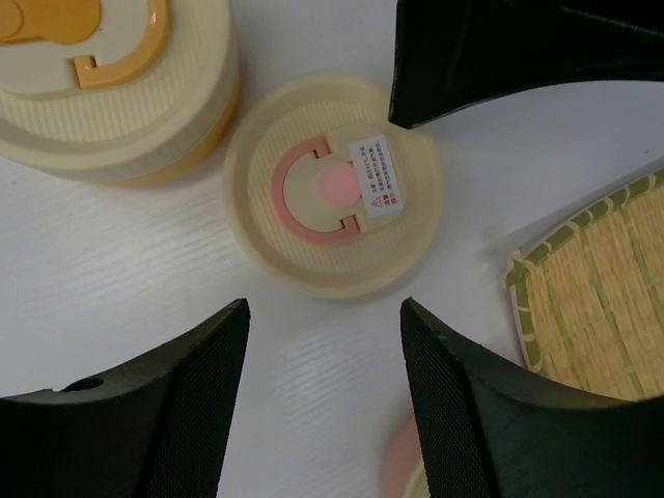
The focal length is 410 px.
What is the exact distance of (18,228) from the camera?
0.202 m

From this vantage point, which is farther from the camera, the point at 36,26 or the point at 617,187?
the point at 617,187

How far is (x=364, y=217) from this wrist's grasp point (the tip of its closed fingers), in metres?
0.076

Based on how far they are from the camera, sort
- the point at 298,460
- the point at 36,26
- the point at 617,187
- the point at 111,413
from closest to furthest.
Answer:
1. the point at 111,413
2. the point at 36,26
3. the point at 298,460
4. the point at 617,187

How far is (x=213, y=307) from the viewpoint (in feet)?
0.713

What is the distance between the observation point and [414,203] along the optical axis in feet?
0.718

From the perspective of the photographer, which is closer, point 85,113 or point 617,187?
point 85,113

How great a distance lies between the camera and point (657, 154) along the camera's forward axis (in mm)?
256

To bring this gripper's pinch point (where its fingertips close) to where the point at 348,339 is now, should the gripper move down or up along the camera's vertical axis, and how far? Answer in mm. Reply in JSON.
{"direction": "down", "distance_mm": 29}

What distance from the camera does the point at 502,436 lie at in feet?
0.207

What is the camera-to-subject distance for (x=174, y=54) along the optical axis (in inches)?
6.09

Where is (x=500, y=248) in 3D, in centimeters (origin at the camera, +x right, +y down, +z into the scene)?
(10.1, -0.2, 24.1)

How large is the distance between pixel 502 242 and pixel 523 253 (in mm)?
24

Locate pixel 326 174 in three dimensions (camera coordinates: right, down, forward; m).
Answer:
(-0.003, -0.039, 0.207)

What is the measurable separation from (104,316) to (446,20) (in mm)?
207

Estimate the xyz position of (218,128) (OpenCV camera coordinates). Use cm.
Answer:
(-5.2, -5.7, 18.7)

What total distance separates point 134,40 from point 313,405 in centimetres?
19.2

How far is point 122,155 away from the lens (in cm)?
14.9

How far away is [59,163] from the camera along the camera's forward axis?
0.476ft

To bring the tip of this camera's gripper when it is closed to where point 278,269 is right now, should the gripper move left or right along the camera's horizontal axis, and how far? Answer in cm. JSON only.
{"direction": "left", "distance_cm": 2.3}

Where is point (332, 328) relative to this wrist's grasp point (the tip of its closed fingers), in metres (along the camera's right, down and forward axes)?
(0.004, 0.022, 0.078)

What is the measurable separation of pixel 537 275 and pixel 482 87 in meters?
0.117

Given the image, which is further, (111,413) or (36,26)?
(36,26)

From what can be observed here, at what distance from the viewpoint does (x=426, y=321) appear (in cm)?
11.9

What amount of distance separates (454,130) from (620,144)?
0.111m

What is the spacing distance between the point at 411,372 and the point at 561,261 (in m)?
0.153

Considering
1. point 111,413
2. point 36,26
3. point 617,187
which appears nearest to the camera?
point 111,413
